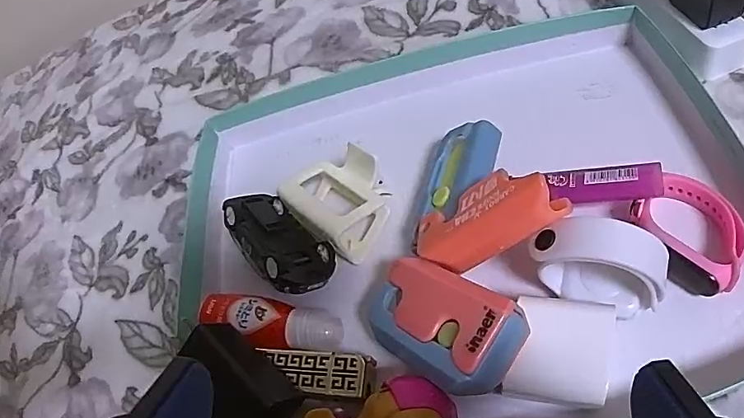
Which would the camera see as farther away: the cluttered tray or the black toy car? cluttered tray
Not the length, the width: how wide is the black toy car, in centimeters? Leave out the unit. 3.4
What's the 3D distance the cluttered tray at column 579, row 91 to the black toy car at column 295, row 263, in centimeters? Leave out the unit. 19.4
